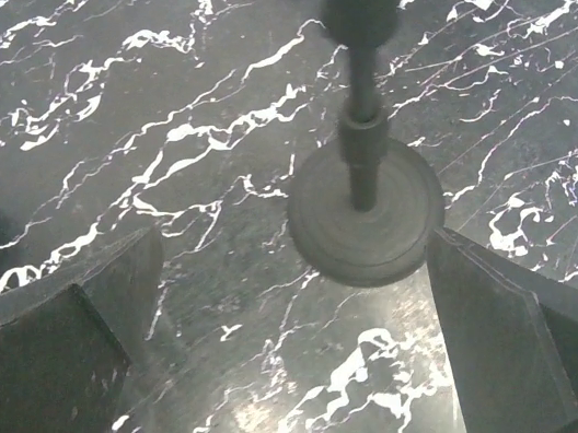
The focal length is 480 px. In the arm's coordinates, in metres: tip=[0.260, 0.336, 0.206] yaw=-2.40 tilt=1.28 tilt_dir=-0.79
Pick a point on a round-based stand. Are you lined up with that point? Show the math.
Round-based stand: pixel (362, 247)
Going straight down, the gripper lands at: (332, 310)
Offset right in the picture ≈ 0.024 m
Offset up in the picture ≈ 0.042 m
Picture right, in the arm's axes = (cos(yaw), sin(yaw)) = (cos(-2.40), sin(-2.40)) = (-0.737, -0.675)
Picture up, in the arm's axes = (-sin(yaw), cos(yaw)) = (0.675, -0.737)
Move = offset right × picture right + offset up × picture up = 0.024 × (-0.737, -0.675) + 0.042 × (0.675, -0.737) = (0.011, -0.047) m
New position = tip + move = (0.260, 0.336) + (0.011, -0.047) = (0.271, 0.289) m
Distance to move = √(0.011² + (-0.047)²) = 0.048 m
Lined up (within 0.02 m)? 0.048 ≥ 0.02, so no
